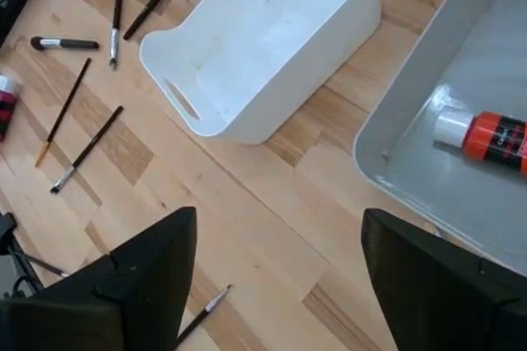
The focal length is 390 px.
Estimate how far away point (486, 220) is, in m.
0.284
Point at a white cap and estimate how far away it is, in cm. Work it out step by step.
Location: (454, 119)
Endpoints: (447, 143), (458, 110)
Size in the image = sqrt((458 - 447)**2 + (143 - 110)**2) = 35 px
Physical size ~ 2.5 cm
Distance from the camera = focal length * physical size / size in the image = 390 * 2.5 / 35 = 27.9 cm
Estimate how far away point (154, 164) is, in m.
0.443
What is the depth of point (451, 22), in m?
0.273
